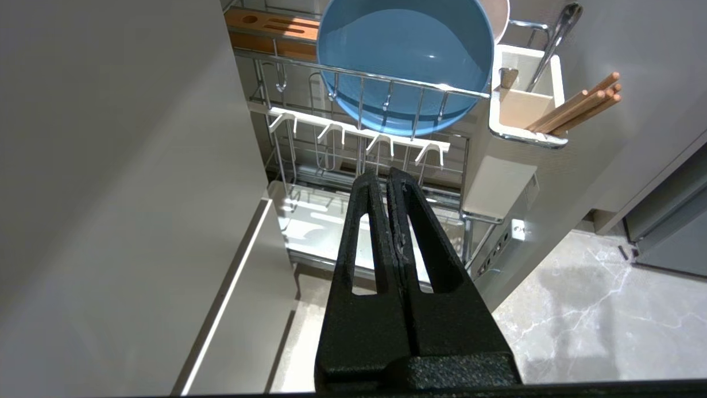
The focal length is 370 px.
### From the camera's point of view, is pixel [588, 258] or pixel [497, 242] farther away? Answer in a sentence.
When pixel [497, 242] and pixel [588, 258] are compared by camera distance, the farther is pixel [588, 258].

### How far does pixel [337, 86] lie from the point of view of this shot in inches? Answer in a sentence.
The distance between the camera and pixel [337, 86] comes out to 18.3 inches.

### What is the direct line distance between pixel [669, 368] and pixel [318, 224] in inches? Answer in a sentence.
The Euclidean distance from pixel [669, 368] to pixel [318, 224] measures 32.3 inches.

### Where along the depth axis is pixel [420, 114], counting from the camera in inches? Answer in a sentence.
The distance between the lens and pixel [420, 114] is 18.3 inches.

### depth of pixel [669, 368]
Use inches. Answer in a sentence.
Pixel [669, 368] lies at roughly 31.2 inches from the camera.

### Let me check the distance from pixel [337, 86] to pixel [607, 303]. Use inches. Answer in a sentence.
The segment joining pixel [337, 86] and pixel [607, 303] has a length of 33.6 inches.

